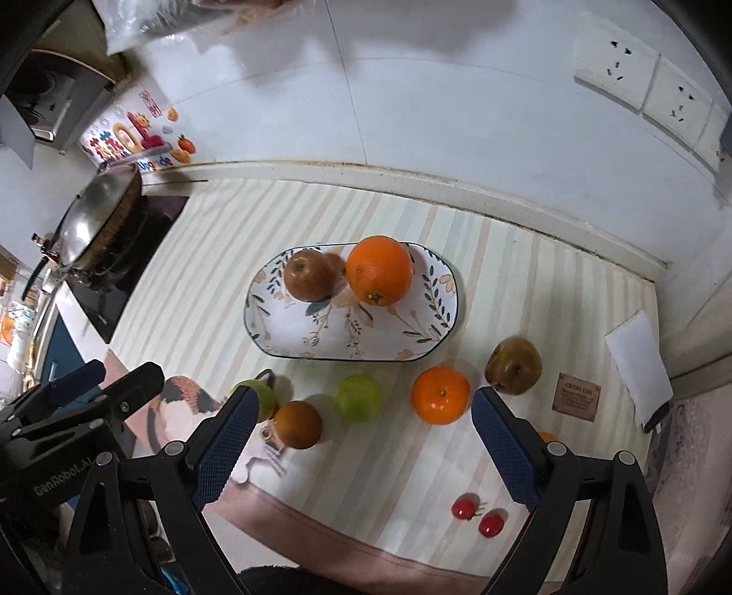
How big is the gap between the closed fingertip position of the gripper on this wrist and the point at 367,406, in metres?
0.154

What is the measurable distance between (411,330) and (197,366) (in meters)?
0.320

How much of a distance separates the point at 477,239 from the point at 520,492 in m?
0.371

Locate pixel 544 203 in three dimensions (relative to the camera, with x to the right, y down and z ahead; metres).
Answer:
(0.260, -0.155, 0.328)

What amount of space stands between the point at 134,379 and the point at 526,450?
6.73 inches

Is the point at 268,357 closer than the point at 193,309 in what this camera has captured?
Yes

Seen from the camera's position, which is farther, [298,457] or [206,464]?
[298,457]

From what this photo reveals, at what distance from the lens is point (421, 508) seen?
0.845 feet

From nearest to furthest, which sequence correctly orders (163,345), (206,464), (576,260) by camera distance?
(206,464) → (576,260) → (163,345)

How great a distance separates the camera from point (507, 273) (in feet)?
1.150

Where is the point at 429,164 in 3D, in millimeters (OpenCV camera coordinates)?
(95, -212, 364)

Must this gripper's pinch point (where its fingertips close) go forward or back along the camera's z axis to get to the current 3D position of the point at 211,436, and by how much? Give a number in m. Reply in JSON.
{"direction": "back", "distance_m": 0.054}

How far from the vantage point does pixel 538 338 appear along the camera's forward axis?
31.0 cm

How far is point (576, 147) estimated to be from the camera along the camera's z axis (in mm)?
223

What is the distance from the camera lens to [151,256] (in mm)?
503

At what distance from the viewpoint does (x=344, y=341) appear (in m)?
0.343

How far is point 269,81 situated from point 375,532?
609mm

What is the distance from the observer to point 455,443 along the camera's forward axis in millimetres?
282

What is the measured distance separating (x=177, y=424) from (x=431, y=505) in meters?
0.376

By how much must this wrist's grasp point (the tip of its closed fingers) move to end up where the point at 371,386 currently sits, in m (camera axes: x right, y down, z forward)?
(0.006, 0.040, 0.152)

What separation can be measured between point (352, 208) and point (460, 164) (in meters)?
0.187

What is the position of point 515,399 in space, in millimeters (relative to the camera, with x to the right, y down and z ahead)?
(178, 105, 288)

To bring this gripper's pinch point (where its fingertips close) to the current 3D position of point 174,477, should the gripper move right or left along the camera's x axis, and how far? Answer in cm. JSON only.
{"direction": "left", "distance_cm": 5.3}

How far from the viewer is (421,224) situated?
40.4 cm

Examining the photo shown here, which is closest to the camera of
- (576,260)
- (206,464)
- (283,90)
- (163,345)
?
(206,464)

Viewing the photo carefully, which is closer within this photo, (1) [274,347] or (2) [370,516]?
(2) [370,516]

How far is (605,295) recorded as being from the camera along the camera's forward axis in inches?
12.15
